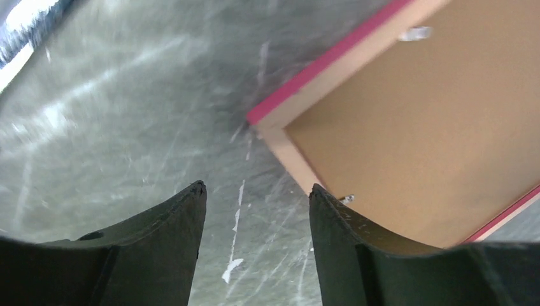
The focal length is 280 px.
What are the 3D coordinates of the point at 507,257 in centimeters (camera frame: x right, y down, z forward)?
(2.9, 1.2, 3.3)

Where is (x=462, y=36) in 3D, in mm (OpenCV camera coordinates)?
(139, -85, 195)

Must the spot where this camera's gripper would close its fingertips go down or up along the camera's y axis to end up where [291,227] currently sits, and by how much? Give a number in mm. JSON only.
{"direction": "down", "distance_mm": 49}

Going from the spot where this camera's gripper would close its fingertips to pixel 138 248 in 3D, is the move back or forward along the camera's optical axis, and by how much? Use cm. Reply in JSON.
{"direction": "back", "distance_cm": 7.9}

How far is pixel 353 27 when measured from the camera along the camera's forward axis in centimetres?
17.9

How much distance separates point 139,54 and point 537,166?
436 millimetres

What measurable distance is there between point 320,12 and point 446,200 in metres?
0.239

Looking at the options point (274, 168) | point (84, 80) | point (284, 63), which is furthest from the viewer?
point (274, 168)

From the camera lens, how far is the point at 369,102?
0.649 ft

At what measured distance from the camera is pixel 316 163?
20.9 centimetres

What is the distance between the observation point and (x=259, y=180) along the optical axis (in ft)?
0.696

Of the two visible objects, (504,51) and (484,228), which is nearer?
(504,51)

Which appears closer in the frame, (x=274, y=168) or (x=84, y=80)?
(x=84, y=80)

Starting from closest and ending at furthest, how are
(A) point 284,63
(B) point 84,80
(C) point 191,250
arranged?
(C) point 191,250 < (B) point 84,80 < (A) point 284,63

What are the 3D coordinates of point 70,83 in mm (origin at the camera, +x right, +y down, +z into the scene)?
(-104, -37, 142)

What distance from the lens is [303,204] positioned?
0.240m

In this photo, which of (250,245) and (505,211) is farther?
(505,211)

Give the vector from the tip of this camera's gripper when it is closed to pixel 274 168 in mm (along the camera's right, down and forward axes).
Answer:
(10, -7, 63)

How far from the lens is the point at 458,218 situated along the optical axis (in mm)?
316

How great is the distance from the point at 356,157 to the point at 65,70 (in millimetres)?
196

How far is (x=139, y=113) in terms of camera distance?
161 millimetres

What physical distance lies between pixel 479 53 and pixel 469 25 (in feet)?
0.092

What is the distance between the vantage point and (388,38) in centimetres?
16.8

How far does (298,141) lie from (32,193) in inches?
6.61

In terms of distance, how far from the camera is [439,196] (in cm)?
28.0

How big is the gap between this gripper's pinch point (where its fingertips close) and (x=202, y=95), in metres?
0.067

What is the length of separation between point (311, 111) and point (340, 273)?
0.124 meters
